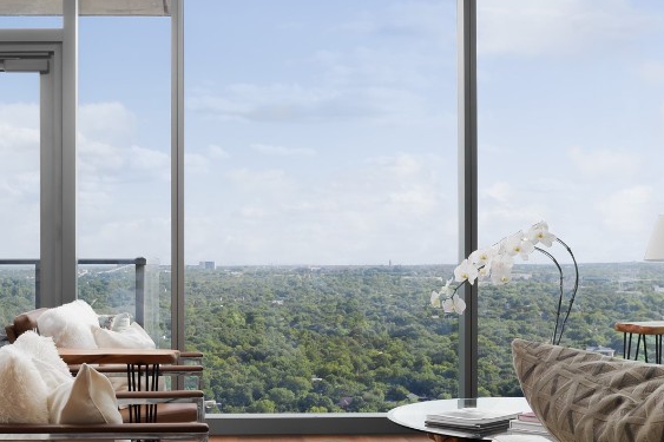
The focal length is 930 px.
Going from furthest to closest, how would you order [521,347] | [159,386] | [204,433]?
[159,386]
[204,433]
[521,347]

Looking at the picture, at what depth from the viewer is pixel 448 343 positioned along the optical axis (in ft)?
18.9

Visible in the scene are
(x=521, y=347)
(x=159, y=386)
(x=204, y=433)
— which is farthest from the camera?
(x=159, y=386)

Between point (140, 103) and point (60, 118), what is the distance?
0.49 m

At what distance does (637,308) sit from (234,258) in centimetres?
245

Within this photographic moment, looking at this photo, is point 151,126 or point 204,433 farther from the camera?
point 151,126

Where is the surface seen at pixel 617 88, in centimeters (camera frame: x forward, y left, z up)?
(581, -167, 78)

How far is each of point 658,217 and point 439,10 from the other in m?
1.74

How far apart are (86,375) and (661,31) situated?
15.0 ft

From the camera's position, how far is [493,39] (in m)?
5.78

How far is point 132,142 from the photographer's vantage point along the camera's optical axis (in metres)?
5.50

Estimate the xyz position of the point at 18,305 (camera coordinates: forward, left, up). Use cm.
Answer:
(541, 190, -51)

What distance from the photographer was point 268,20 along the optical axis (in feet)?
18.5

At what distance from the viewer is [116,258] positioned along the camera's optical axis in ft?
17.9

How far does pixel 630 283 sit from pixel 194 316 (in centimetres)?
264

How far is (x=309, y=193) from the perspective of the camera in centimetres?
560

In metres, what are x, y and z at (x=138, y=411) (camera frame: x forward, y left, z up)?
(3.64, 0.78, -0.77)

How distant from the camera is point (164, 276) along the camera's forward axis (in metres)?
5.49

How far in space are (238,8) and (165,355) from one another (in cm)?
252

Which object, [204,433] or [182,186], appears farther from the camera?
[182,186]

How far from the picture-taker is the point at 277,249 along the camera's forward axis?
18.3 ft

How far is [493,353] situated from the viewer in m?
5.75

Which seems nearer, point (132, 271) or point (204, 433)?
point (204, 433)
